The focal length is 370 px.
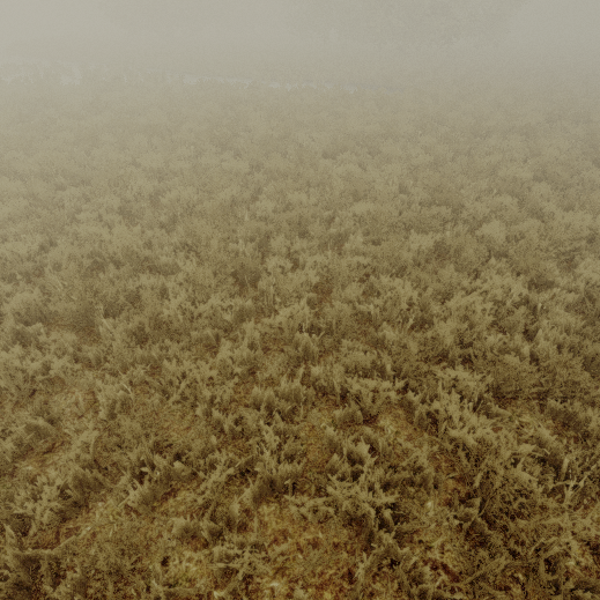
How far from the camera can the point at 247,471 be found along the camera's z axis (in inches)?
139

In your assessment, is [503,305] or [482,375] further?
[503,305]

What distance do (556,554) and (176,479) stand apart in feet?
10.7

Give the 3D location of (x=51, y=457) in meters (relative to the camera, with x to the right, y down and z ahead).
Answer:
(-2.39, 1.51, 3.61)

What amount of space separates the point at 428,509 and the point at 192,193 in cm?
646

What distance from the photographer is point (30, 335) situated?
476 centimetres

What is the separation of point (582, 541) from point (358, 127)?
11.2 m

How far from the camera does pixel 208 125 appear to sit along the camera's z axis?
39.3 ft

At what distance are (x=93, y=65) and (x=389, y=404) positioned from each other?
34.0 m

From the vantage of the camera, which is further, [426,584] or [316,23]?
[316,23]

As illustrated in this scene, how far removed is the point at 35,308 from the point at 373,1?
3226 centimetres

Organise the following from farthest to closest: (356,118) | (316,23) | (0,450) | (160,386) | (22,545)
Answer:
(316,23), (356,118), (160,386), (0,450), (22,545)

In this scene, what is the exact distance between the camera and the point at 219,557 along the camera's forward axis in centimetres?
277

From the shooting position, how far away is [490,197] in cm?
788

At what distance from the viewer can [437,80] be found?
70.4 feet

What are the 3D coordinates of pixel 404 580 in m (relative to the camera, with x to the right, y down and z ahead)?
(0.77, 2.07, 2.77)

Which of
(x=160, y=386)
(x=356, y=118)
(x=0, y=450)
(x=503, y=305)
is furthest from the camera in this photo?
(x=356, y=118)

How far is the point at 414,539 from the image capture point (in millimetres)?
3105

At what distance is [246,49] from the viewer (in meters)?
33.4

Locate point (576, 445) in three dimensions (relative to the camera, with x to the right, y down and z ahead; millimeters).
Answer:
(2639, 1387, 3548)

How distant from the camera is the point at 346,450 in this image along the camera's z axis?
345cm

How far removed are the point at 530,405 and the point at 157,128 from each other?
12577 millimetres

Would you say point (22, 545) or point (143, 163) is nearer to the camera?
point (22, 545)
